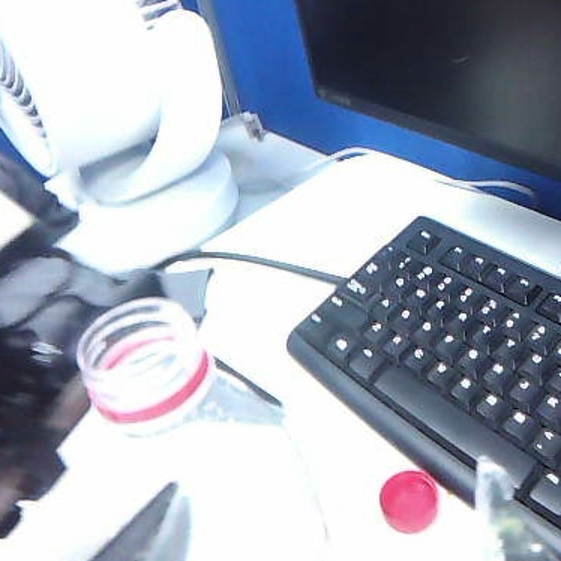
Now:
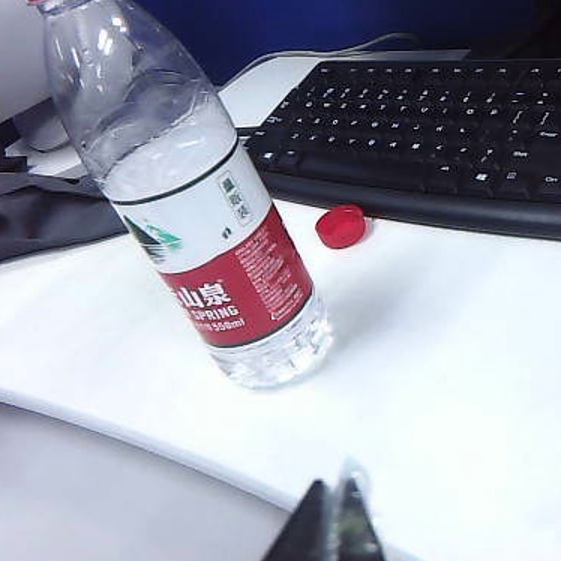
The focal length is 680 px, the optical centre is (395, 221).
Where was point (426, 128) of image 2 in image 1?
[536, 392]
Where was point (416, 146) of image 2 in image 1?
[520, 417]
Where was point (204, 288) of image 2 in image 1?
out of view
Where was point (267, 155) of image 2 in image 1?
[341, 344]
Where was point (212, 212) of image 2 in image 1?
out of view
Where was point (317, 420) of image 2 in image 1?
out of view
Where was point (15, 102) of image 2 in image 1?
[78, 158]
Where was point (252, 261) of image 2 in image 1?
out of view
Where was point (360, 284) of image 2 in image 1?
out of view
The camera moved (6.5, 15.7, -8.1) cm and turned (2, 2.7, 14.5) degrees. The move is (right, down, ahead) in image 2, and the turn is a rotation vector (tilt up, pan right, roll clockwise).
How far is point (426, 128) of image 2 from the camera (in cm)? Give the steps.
Match in image 1: (536, 392)
Lens distortion: small
With the camera's turn undone = (536, 392) rotated by (-2, -2.7, -14.5) degrees = (545, 379)
Disparity in y = 379 - 128 = 251 px
Pixels from centre = 379 - 221 = 158 px
Depth = (focal length * move down - pixels from centre * move ahead) / disparity = (680 * 15.7 - 158 * (-8.1)) / 251 = (10676 - (-1279.8)) / 251 = 11955.8 / 251 = 47.6 cm
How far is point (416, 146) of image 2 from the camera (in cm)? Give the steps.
Match in image 1: (520, 417)
Lens distortion: small
With the camera's turn undone = (520, 417) rotated by (-2, -2.7, -14.5) degrees = (536, 407)
Disparity in y = 407 - 146 = 261 px
Pixels from centre = 407 - 221 = 186 px
Depth = (focal length * move down - pixels from centre * move ahead) / disparity = (680 * 15.7 - 186 * (-8.1)) / 261 = (10676 - (-1506.6)) / 261 = 12182.6 / 261 = 46.7 cm
